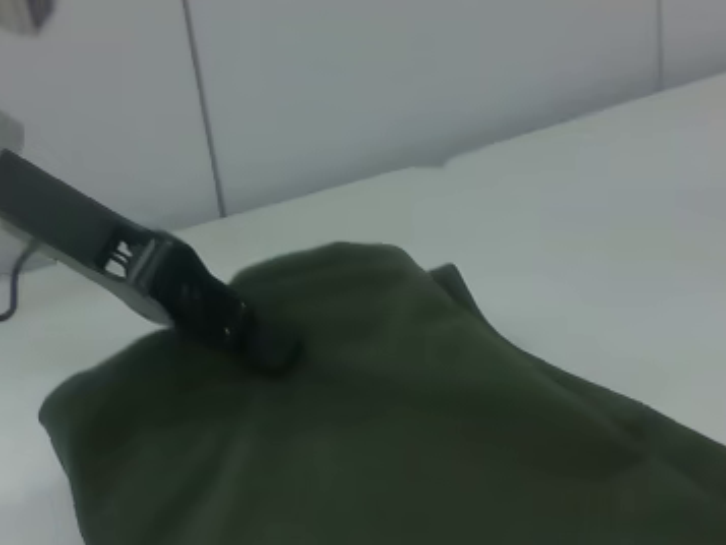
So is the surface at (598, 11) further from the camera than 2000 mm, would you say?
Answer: nope
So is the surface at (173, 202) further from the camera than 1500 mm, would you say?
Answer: nope
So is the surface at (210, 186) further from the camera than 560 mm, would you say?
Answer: yep
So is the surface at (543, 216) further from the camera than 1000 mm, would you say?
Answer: nope
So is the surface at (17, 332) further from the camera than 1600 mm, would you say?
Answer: nope
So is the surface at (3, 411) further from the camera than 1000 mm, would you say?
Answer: nope
